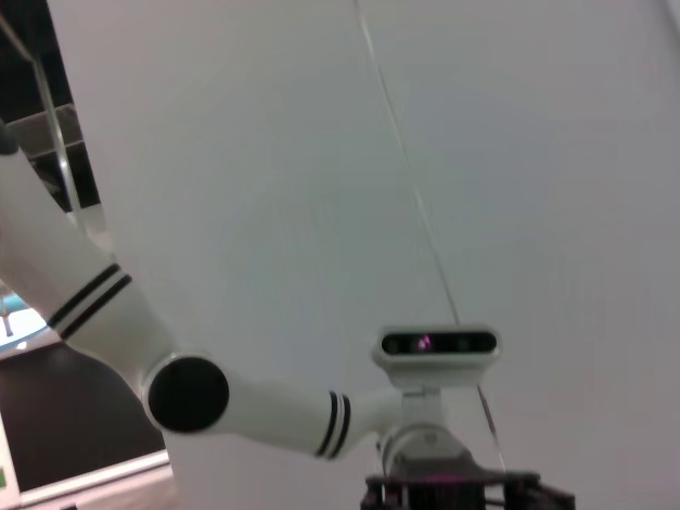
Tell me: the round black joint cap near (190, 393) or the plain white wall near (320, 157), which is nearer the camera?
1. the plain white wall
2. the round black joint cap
2
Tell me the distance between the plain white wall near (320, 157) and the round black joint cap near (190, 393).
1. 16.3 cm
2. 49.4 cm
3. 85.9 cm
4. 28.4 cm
2
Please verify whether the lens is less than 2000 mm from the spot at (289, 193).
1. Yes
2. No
1
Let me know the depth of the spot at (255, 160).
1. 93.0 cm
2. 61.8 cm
1
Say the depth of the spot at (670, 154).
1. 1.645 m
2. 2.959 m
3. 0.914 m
3
